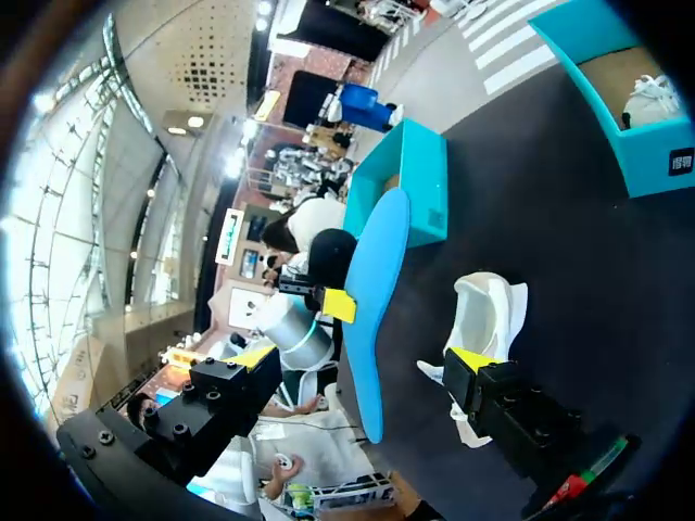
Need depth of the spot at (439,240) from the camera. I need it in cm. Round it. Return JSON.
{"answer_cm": 51}
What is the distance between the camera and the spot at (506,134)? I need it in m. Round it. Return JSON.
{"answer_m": 0.35}
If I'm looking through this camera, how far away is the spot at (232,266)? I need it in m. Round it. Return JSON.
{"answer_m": 6.15}
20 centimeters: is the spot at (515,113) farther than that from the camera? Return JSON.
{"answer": true}
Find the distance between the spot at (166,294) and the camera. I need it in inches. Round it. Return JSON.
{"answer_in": 186}
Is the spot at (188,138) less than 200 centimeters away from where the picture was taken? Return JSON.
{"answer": false}
